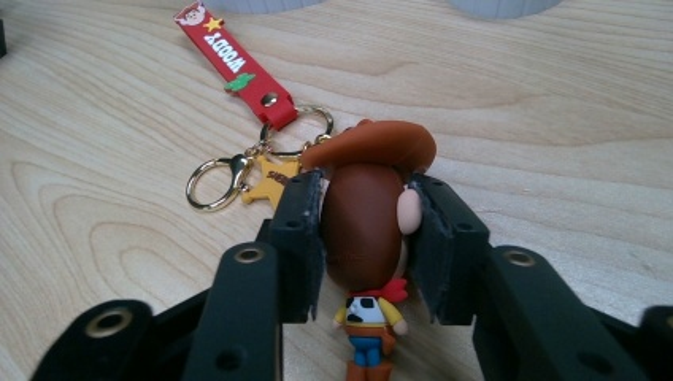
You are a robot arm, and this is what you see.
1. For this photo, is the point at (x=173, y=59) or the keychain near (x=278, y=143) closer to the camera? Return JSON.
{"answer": "keychain near (x=278, y=143)"}
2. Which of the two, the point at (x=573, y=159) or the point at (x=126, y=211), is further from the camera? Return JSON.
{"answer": "point at (x=126, y=211)"}
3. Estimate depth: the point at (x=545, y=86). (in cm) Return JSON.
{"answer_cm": 13.0}
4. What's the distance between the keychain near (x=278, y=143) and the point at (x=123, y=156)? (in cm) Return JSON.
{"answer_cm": 7.6}
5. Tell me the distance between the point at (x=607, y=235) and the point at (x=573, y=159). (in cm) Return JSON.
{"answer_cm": 2.7}
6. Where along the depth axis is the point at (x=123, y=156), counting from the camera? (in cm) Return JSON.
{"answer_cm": 15.8}
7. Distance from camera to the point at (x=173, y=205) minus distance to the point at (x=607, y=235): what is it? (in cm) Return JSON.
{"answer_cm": 3.8}
